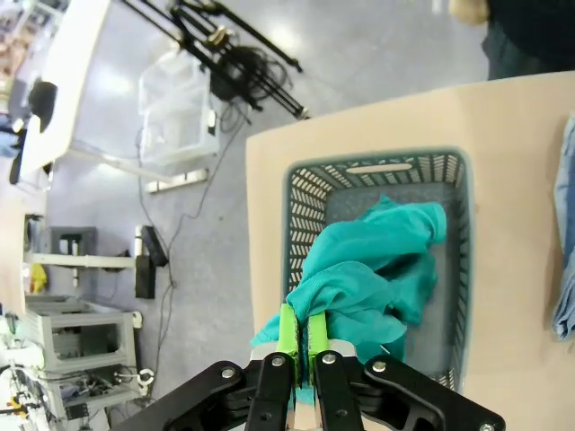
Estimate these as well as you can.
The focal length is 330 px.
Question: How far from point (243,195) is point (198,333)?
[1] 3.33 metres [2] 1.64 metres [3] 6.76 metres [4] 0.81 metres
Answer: [4]

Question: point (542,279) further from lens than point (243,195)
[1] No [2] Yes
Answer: [1]

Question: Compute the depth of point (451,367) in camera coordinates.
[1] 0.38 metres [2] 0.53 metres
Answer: [1]

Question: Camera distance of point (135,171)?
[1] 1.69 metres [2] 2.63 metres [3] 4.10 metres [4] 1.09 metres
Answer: [1]

